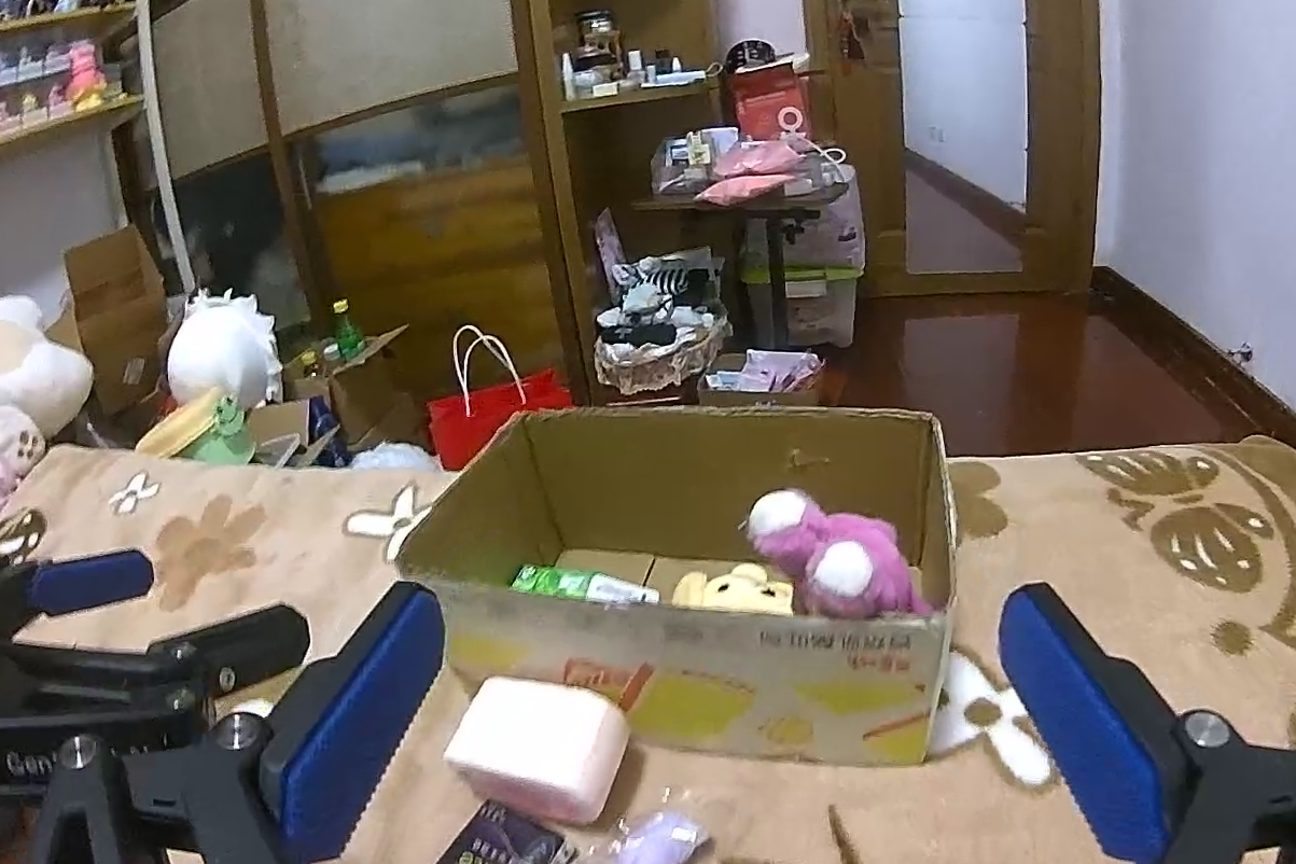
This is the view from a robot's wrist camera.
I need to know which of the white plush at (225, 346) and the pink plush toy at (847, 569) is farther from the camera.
The farther one is the white plush.

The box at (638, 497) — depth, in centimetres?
I'd say 39.9 centimetres.

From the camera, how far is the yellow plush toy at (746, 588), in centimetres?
Maybe 32.8 centimetres.

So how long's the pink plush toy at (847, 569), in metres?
Approximately 0.069 metres.

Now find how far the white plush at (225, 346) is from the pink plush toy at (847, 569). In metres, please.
1.142 metres

